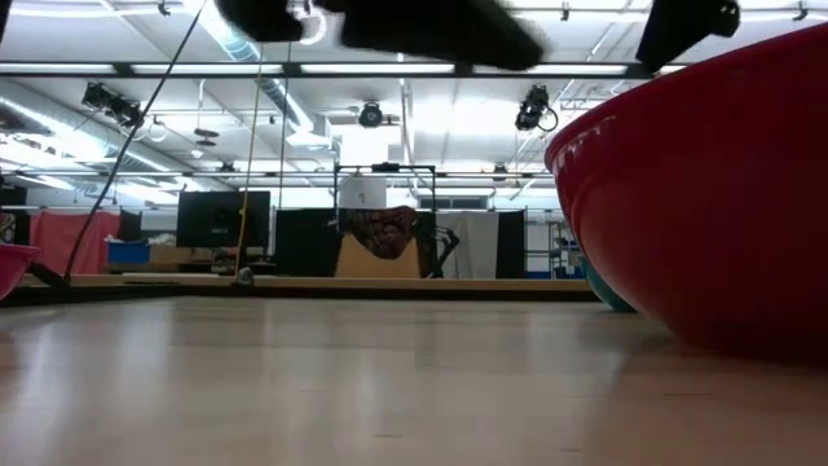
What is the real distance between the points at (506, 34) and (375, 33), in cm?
5.5
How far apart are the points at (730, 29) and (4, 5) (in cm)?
66.5
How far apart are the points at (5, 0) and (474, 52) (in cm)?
44.5
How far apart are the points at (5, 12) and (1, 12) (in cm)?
0.3
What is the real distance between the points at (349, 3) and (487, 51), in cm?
5.9
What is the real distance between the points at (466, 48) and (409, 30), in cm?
2.5
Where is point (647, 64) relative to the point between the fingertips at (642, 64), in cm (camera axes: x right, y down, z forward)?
1.0, -0.4, 1.0
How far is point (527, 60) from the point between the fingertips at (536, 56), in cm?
1.9
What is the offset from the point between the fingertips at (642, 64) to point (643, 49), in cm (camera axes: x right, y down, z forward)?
-0.8, -0.6, -1.7
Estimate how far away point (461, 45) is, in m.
0.179
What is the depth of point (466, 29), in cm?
17.5
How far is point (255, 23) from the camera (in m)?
0.141
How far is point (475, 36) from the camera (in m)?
0.176
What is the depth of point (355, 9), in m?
0.168
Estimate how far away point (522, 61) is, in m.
0.177
